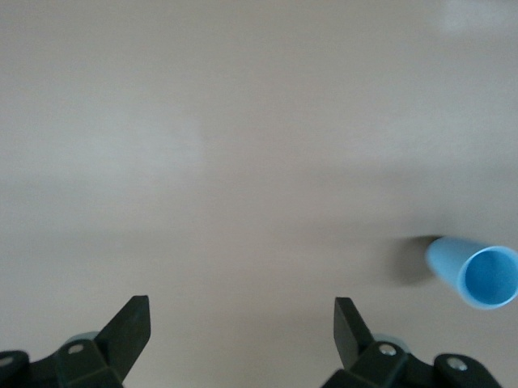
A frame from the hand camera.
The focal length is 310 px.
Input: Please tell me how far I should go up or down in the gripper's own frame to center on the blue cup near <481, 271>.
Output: Move the gripper 0.066 m down.
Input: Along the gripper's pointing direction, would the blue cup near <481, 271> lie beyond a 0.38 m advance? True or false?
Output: False
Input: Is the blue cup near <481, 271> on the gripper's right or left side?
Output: Should be right.
